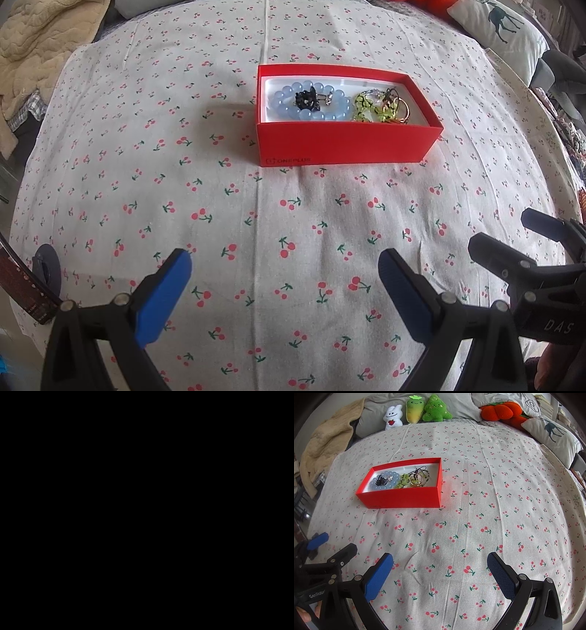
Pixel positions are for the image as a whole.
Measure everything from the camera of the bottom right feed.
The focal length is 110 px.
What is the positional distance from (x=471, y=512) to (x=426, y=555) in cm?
11.2

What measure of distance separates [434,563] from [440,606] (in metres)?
0.068

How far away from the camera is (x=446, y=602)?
132mm

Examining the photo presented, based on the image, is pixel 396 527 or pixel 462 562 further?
pixel 396 527

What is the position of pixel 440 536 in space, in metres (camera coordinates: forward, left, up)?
(0.188, 0.000, -0.025)

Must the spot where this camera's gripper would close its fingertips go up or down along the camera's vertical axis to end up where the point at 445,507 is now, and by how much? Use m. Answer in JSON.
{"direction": "up", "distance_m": 0.063}

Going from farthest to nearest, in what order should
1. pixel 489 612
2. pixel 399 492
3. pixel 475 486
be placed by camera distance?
pixel 475 486 > pixel 399 492 > pixel 489 612

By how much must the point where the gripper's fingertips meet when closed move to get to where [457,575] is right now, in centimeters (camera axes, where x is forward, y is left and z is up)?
(2.2, -2.4, -4.4)

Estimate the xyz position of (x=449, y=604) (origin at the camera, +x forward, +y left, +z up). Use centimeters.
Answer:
(13.0, -1.2, -12.1)

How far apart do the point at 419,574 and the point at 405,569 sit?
2.4cm

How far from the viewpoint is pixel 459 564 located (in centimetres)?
16.1

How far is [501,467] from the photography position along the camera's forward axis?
25.8 centimetres

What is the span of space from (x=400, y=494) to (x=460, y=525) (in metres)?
0.119

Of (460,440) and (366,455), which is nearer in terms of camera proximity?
(460,440)

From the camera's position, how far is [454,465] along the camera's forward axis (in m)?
0.266

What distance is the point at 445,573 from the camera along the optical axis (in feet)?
0.507

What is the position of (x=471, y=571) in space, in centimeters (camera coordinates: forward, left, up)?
(15.3, -4.7, -7.6)

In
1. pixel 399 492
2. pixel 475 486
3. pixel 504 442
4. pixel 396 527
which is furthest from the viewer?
pixel 504 442

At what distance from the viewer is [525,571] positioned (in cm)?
14.1

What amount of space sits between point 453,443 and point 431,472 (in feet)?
0.697

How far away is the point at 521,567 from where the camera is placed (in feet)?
0.479

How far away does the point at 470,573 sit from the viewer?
15.2 cm

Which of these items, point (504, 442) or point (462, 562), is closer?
point (462, 562)

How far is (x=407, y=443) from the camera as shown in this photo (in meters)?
0.341

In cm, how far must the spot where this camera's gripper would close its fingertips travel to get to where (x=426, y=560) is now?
5.5

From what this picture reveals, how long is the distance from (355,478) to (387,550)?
312 mm

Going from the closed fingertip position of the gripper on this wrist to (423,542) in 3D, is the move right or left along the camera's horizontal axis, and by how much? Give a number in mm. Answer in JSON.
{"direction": "left", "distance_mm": 31}
